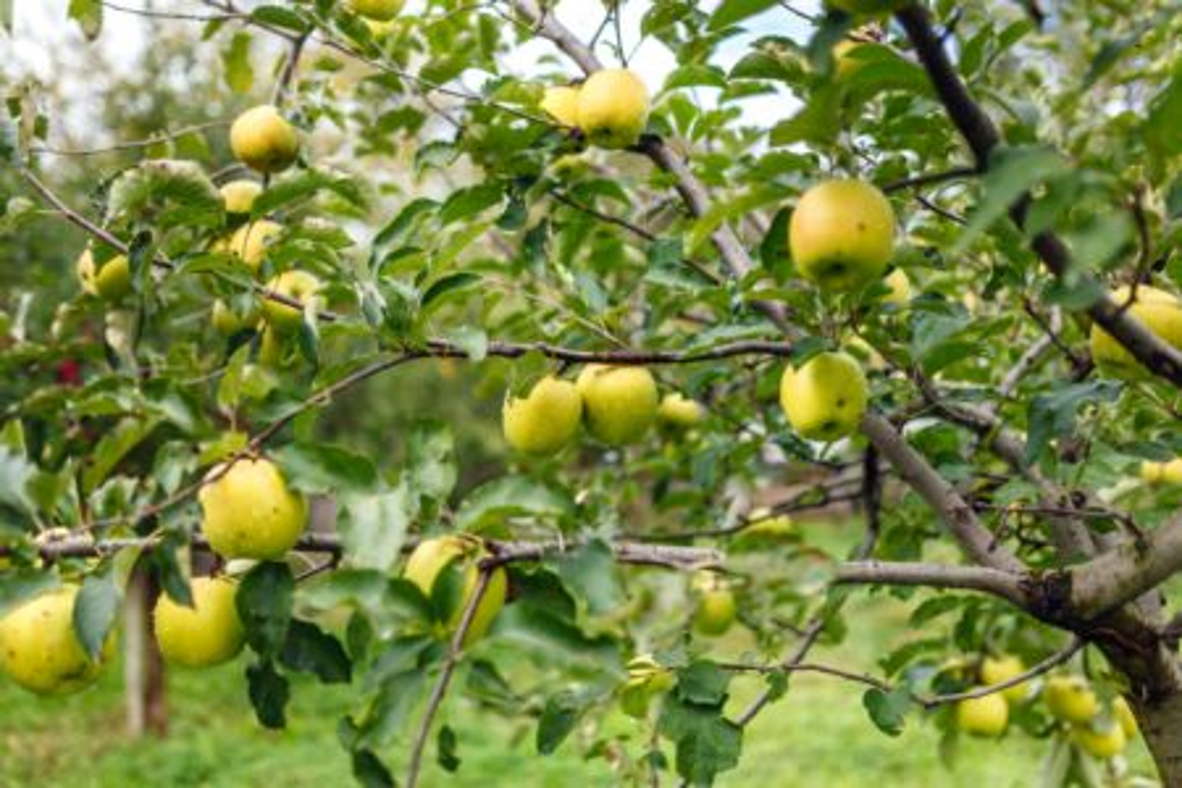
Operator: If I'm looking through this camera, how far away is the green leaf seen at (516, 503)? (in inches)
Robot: ~29.5 inches
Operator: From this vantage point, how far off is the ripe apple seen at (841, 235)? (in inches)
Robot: ~27.7 inches
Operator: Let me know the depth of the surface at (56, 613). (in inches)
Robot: ~34.4 inches
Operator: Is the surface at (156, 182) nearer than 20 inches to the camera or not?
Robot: No
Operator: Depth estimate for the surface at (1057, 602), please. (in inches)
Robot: ~35.5 inches
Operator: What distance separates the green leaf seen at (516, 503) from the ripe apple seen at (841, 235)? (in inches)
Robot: ~11.3 inches
